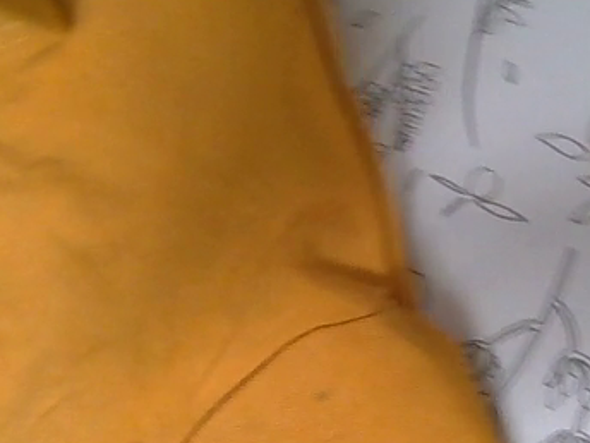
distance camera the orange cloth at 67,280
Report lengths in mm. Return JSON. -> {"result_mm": 171}
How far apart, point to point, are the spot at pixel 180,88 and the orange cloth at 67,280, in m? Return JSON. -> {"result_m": 0.054}
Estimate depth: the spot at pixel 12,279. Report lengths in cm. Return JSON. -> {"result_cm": 17.6}
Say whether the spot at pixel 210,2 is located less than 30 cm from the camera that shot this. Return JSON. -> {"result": true}
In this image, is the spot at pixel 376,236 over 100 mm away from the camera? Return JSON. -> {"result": true}
